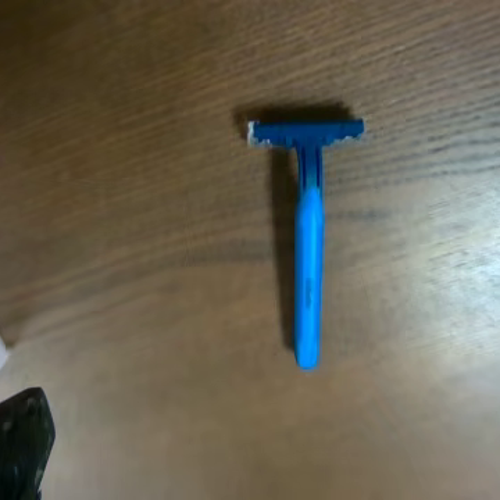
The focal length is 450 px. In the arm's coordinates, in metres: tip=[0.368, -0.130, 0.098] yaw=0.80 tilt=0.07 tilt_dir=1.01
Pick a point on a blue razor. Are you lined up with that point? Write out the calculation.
Blue razor: pixel (304, 138)
Where the gripper would land: (253, 230)
Error right in the image ≈ 0.019 m
Error up in the image ≈ 0.041 m
Image right, in the arm's axes = (cos(yaw), sin(yaw)) = (cos(0.80), sin(0.80)) = (0.697, 0.717)
Image up, in the arm's axes = (-sin(yaw), cos(yaw)) = (-0.717, 0.697)
Move = error right × image right + error up × image up = 0.019 × (0.697, 0.717) + 0.041 × (-0.717, 0.697) = (-0.016, 0.042) m
Target = tip + move = (0.368, -0.130) + (-0.016, 0.042) = (0.352, -0.088) m
Length of the move = √((-0.016)² + 0.042²) = 0.045 m
Lined up (within 0.02 m)? 0.045 ≥ 0.02, so no
